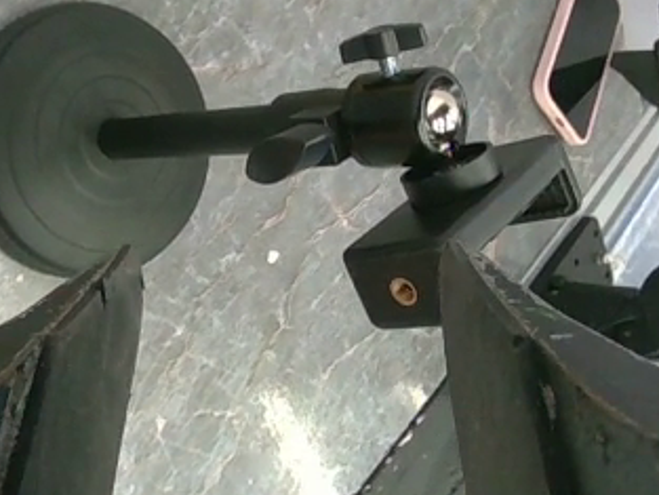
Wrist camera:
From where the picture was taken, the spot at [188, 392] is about 38 cm away.
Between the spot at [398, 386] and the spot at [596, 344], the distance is 41 cm.
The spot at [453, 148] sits 22 cm from the camera.
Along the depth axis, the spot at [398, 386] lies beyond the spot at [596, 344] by 40 cm.
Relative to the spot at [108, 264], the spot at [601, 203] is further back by 57 cm.
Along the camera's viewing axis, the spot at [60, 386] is 10 cm out.
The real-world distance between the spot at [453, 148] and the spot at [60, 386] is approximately 15 cm.
